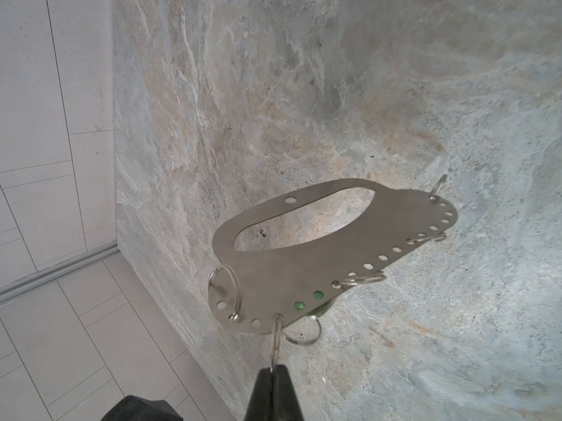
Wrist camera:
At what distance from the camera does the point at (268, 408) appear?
It's roughly 6.5 cm from the lens.
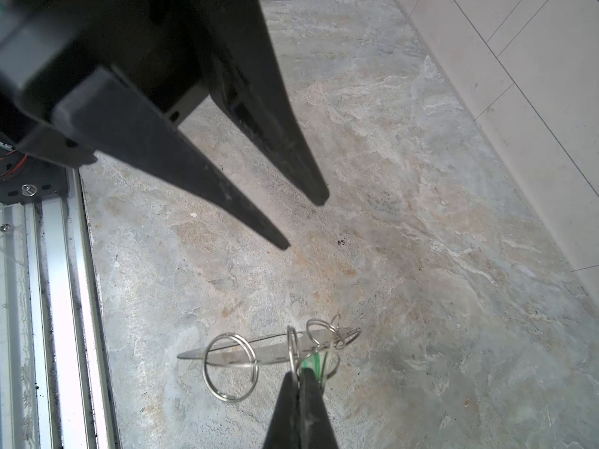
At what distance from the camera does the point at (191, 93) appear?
It's roughly 11.8 cm from the lens.
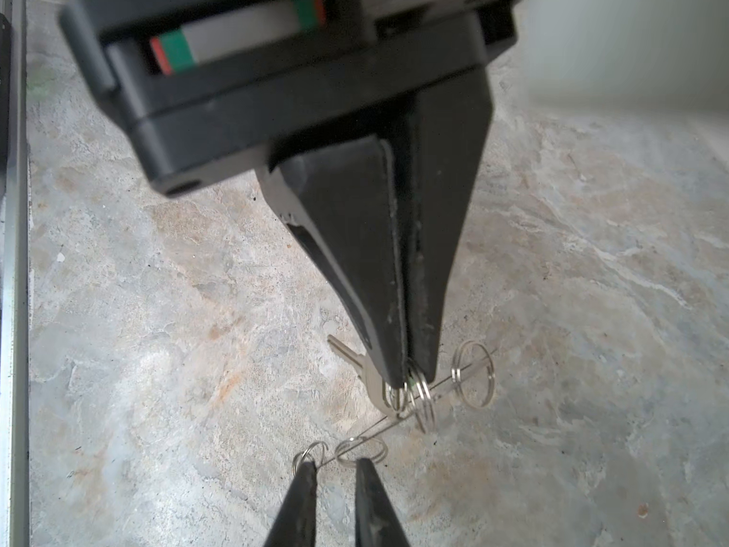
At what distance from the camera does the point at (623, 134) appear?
It's roughly 41.6 cm from the lens.
